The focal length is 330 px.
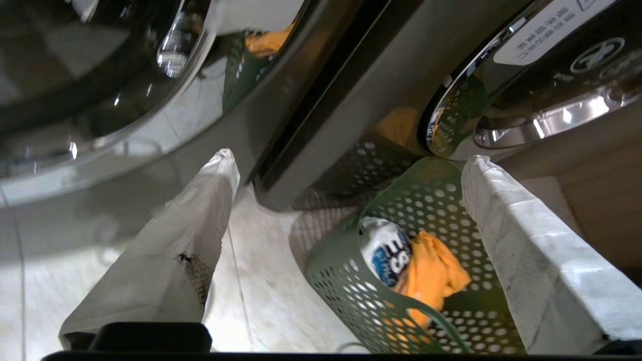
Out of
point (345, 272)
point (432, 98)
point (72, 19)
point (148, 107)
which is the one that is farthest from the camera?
point (345, 272)

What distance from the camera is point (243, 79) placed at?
257 millimetres

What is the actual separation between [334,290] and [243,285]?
0.186m

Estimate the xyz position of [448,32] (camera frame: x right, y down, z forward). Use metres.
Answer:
(0.105, -0.127, 0.270)

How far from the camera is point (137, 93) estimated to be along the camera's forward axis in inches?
8.94

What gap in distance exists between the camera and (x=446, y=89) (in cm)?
34.3

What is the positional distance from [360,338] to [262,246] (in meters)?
0.285

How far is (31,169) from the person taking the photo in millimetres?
247

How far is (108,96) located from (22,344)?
0.504m

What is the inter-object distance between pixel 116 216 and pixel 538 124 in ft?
2.147

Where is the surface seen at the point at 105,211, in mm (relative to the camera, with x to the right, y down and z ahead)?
(-277, 35, 409)

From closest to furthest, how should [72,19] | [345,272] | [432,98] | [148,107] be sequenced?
[72,19], [148,107], [432,98], [345,272]

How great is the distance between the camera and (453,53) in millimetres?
296

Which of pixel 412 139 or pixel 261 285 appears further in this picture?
pixel 261 285

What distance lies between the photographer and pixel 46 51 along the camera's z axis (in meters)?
0.179

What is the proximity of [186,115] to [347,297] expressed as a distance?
1.461ft

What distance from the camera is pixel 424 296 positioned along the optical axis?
2.086 feet

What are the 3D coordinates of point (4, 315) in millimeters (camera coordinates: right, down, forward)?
(-486, 200, 490)

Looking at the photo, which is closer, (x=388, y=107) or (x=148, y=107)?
(x=148, y=107)

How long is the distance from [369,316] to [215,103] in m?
0.456

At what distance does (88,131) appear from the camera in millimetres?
239

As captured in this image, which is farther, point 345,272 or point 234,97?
point 345,272

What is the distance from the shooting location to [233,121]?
315mm
